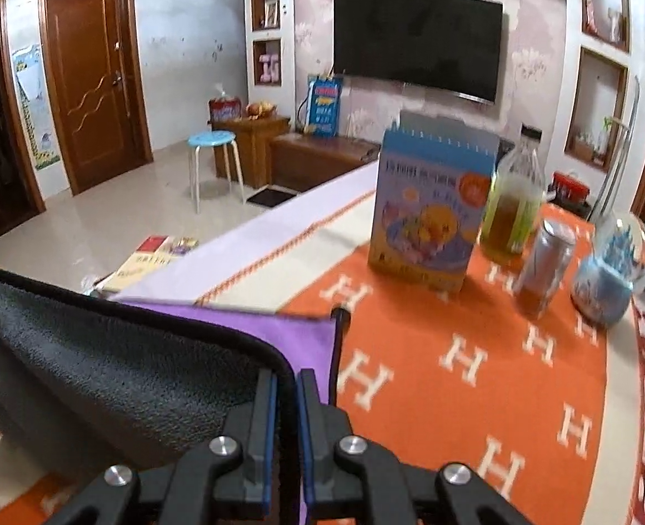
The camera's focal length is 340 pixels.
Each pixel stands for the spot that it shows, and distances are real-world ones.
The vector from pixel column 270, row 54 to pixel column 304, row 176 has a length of 1.08 m.
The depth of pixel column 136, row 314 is 0.14 m.
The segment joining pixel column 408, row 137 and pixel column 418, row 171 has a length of 0.04 m.
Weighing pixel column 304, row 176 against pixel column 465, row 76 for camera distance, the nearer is pixel column 465, row 76.
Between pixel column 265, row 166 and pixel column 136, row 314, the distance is 2.41 m.
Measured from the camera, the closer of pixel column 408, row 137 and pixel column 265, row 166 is pixel column 408, row 137.
